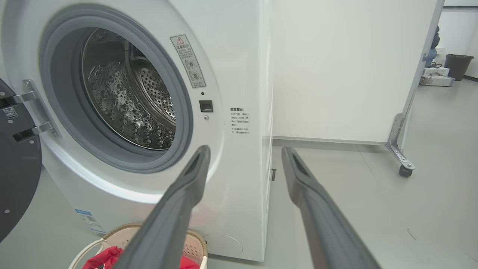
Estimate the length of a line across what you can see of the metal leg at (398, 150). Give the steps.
True size ~ 24.1 cm
Opposite edges: (393, 121), (404, 176)
Apparent size = sqrt((404 - 393)**2 + (176 - 121)**2) = 56 px
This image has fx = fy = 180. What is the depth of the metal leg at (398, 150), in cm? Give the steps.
Depth = focal length * true size / apparent size = 180 * 24.1 / 56 = 77.5 cm
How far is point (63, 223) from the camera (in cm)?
61.3
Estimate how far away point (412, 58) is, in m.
0.663
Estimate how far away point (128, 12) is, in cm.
24.1
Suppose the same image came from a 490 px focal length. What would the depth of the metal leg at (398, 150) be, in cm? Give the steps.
Depth = focal length * true size / apparent size = 490 * 24.1 / 56 = 210.9 cm
